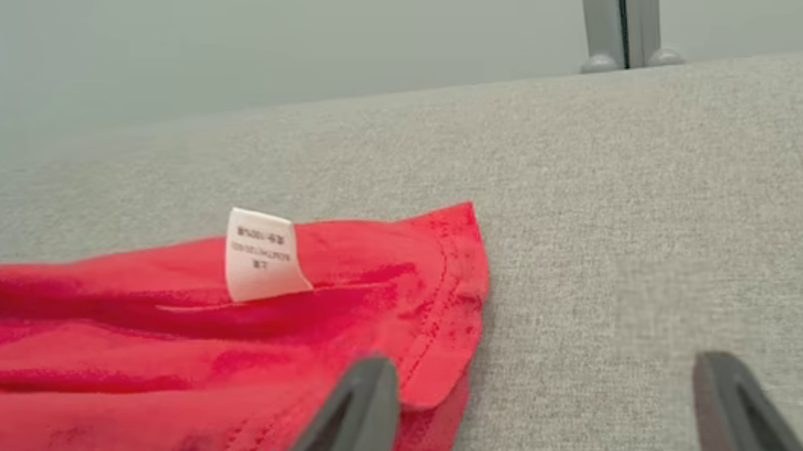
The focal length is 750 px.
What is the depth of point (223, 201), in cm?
36.0
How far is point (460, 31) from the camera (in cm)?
79.1
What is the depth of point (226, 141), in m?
0.427
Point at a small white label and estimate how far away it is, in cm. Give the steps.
Location: (264, 257)
Edge pixels: (257, 212), (271, 296)
Apparent size = √((271 − 257)² + (296 − 212)²) = 85 px
Real size ≈ 2.7 cm
Distance = focal length × real size ÷ apparent size = 750 × 2.7 ÷ 85 = 23.8 cm
